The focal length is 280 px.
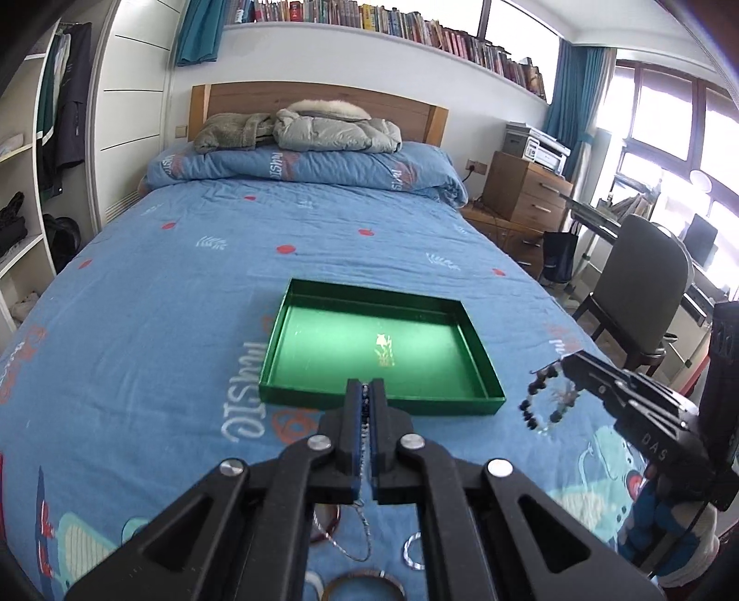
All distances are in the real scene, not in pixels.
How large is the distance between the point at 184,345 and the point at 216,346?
0.051 meters

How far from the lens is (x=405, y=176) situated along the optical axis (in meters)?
1.209

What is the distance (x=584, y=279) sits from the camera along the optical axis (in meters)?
1.581

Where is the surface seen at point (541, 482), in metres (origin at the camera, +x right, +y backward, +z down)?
(0.220, -0.257, 0.215)

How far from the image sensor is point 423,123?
57.09 inches

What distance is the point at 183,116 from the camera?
1.182 meters

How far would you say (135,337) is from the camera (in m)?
0.321

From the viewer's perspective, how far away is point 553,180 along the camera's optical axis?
1431 millimetres

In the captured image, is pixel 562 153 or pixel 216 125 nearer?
pixel 216 125

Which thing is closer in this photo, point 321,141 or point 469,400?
point 469,400

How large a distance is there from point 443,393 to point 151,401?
372 mm

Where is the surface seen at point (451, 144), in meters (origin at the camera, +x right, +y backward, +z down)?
(0.571, -1.607, -1.121)

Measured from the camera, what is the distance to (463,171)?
5.705 ft

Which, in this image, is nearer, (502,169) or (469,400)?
(469,400)

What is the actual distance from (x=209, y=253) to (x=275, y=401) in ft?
1.323

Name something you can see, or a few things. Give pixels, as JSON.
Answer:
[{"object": "thin silver chain", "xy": [369, 542]}]

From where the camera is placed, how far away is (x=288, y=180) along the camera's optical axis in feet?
3.619

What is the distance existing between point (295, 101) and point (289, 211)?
40.01 inches
